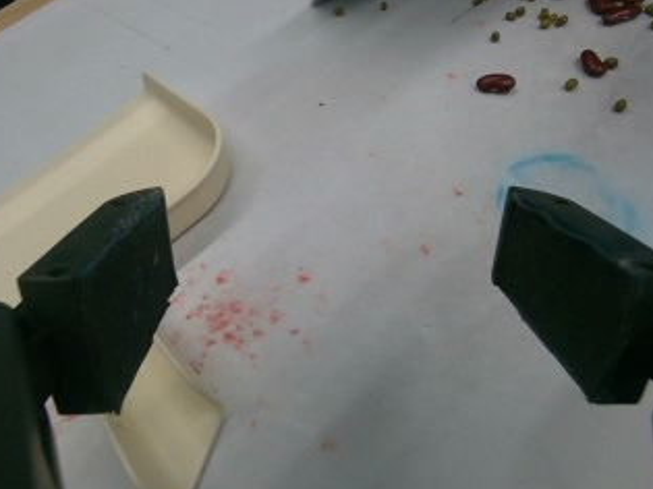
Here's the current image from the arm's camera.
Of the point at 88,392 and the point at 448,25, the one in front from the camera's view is the point at 88,392.
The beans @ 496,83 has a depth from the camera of 0.205 meters.
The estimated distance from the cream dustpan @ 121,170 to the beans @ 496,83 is 0.181 meters.
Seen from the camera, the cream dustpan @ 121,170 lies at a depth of 0.217 meters.
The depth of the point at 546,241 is 0.089 meters.
